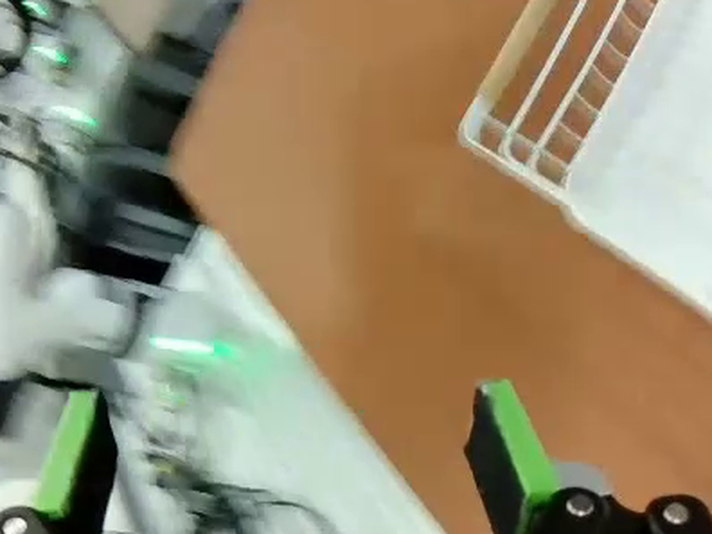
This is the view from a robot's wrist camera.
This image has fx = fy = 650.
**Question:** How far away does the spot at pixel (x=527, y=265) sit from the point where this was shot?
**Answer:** roughly 528 mm

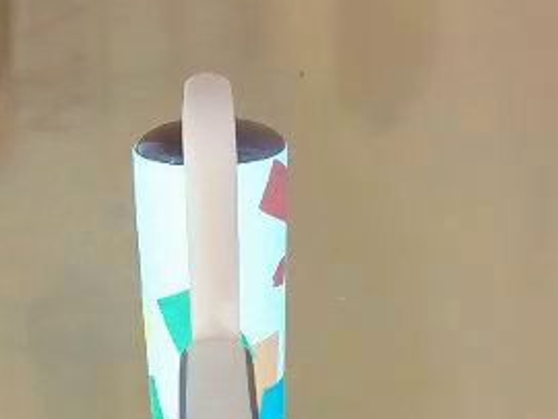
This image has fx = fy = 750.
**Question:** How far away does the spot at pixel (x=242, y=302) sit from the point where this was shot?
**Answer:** roughly 185 mm

